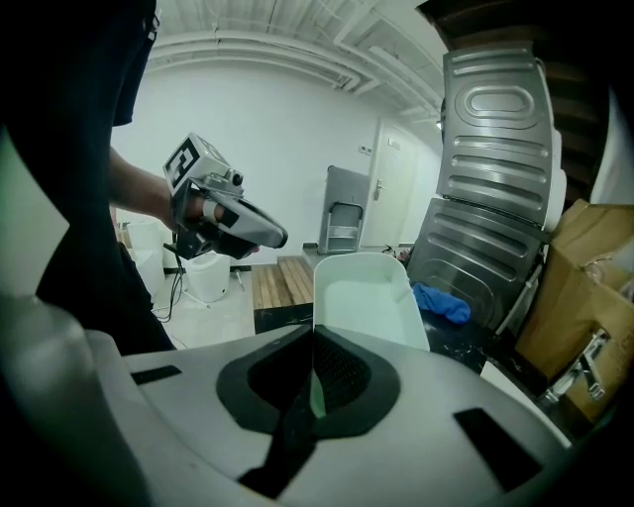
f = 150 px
Which of these two is further from the camera: the point at (422, 192), the point at (394, 162)?
[A] the point at (422, 192)
[B] the point at (394, 162)
[A] the point at (422, 192)
Depth of the point at (312, 247) from the viewer?
[A] 2.1 meters
[B] 4.5 meters
[A] 2.1 meters
which one closer to camera, the point at (396, 220) or the point at (254, 266)?
[A] the point at (254, 266)
[B] the point at (396, 220)
[A] the point at (254, 266)
